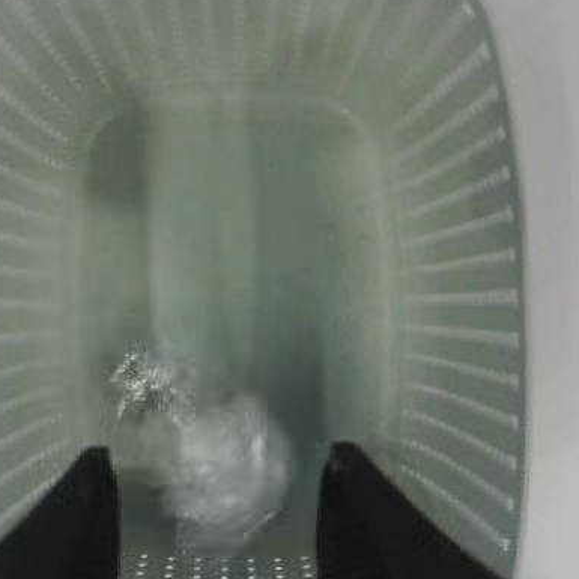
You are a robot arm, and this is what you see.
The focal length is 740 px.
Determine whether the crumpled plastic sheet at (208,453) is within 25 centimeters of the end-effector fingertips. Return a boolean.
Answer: true
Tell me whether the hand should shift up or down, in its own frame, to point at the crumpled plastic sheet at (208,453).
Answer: down
